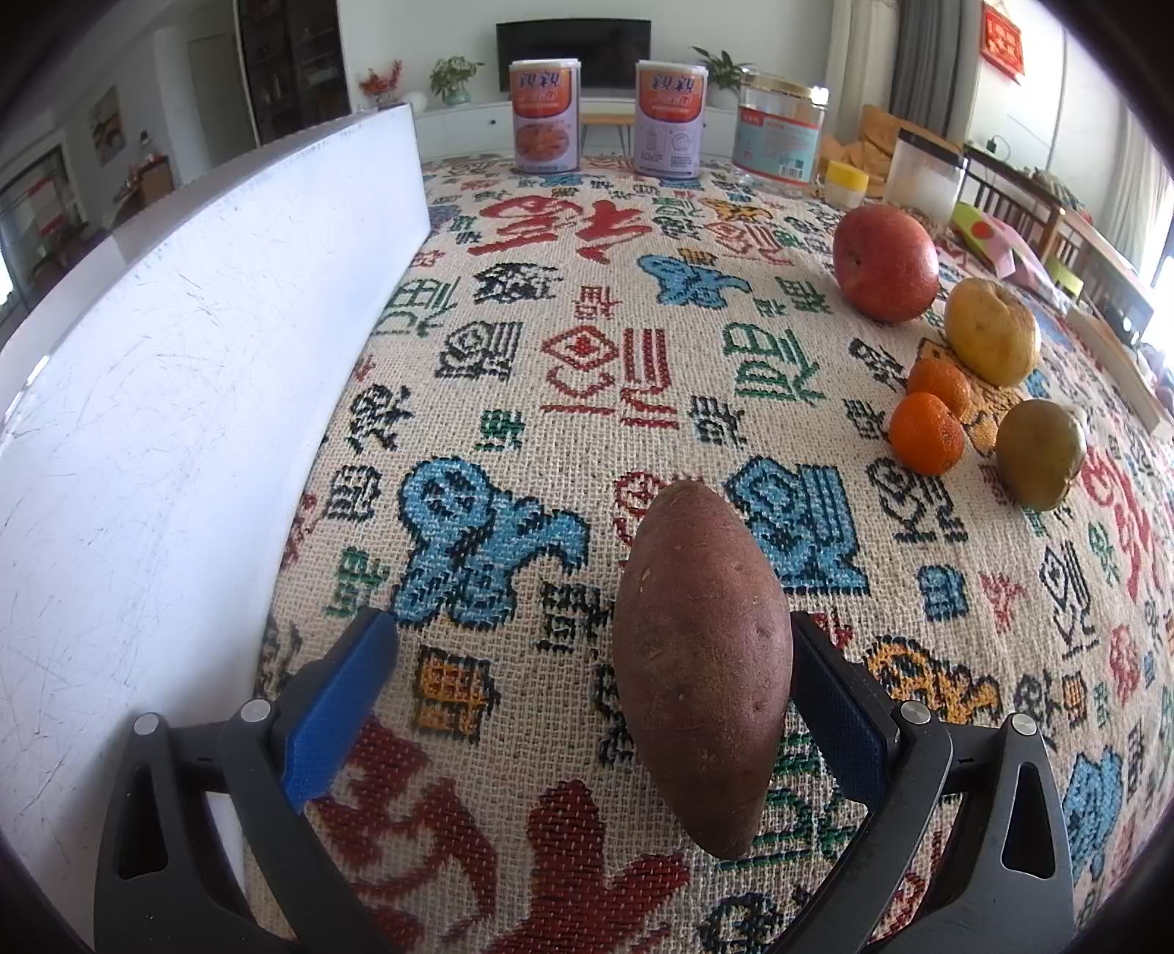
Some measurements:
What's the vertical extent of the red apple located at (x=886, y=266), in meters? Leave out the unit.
0.06
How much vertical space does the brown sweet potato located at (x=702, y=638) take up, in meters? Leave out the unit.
0.04
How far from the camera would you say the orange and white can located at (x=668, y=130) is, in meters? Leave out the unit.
0.30
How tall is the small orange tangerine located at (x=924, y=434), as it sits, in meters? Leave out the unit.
0.03
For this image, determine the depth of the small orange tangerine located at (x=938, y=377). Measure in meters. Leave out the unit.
0.15
